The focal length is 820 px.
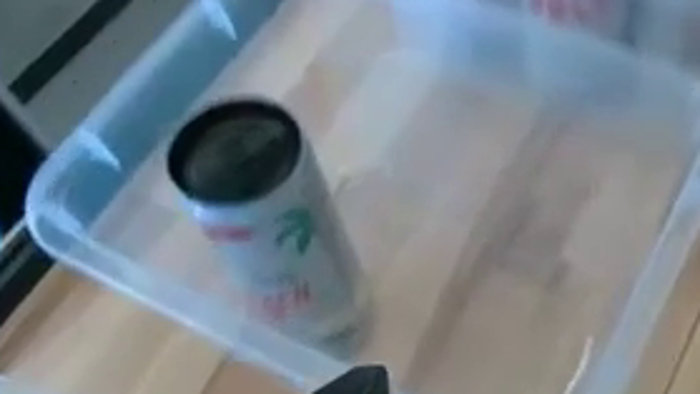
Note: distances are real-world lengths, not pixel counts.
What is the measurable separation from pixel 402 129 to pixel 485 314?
0.145 meters

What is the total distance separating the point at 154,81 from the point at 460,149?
0.195m

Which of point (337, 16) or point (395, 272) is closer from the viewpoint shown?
point (395, 272)

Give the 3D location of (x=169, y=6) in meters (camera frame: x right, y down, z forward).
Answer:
(-0.393, -0.429, 2.006)

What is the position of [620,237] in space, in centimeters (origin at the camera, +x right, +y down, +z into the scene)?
(15.8, 2.3, 45.7)

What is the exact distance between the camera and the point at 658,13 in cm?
38.6

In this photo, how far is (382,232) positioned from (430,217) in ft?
0.098

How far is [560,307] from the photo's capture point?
1.449ft

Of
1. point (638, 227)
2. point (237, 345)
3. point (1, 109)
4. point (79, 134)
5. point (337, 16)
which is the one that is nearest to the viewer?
point (237, 345)

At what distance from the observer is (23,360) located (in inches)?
19.70

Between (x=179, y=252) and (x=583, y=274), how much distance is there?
242 mm

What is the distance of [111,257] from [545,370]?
22.2 cm

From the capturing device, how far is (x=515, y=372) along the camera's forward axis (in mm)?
427

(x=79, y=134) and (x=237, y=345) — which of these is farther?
(x=79, y=134)

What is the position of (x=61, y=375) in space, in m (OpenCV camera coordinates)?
(-0.157, 0.101, 0.489)

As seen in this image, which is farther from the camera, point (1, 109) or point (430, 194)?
point (1, 109)

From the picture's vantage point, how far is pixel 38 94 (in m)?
1.926

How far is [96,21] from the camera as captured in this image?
79.69 inches

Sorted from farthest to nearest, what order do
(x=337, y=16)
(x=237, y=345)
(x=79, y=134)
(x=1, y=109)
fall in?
(x=1, y=109) → (x=337, y=16) → (x=79, y=134) → (x=237, y=345)

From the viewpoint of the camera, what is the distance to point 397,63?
0.566m

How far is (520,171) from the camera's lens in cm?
49.7

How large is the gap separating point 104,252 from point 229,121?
7.2 centimetres

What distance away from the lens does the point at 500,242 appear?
0.473 metres
